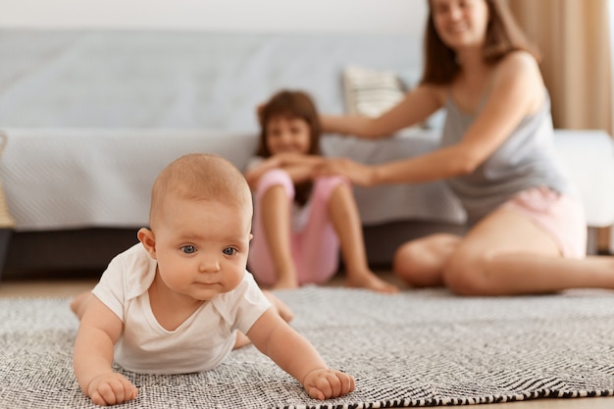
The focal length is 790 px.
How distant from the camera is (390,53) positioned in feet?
11.1

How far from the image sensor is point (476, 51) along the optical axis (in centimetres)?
212

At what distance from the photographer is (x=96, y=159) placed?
214 cm

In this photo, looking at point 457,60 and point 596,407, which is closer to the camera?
point 596,407

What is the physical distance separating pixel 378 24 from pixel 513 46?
175 cm

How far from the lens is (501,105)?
1.93 metres

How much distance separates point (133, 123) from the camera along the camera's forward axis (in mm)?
3088

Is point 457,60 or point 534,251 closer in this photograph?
point 534,251

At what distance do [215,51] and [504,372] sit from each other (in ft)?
8.20

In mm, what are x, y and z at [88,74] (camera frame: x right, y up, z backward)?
(-862, 515, -3139)

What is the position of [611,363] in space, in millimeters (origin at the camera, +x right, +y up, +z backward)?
(404, -211, -1053)

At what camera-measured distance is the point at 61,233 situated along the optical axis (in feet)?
7.20

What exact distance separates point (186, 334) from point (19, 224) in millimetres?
1293

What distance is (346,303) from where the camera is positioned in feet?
5.51

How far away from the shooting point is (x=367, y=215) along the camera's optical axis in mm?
2281

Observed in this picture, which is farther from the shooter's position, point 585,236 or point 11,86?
point 11,86

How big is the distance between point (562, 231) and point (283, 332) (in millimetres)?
1159

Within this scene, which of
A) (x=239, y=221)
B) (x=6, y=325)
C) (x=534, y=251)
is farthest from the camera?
(x=534, y=251)

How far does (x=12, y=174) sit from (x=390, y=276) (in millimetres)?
1120

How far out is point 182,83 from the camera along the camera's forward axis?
3.18 metres

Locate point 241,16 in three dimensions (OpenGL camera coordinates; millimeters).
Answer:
(-296, 854, -3602)

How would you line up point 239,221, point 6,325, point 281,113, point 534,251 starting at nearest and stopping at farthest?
1. point 239,221
2. point 6,325
3. point 534,251
4. point 281,113

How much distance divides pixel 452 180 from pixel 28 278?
49.5 inches
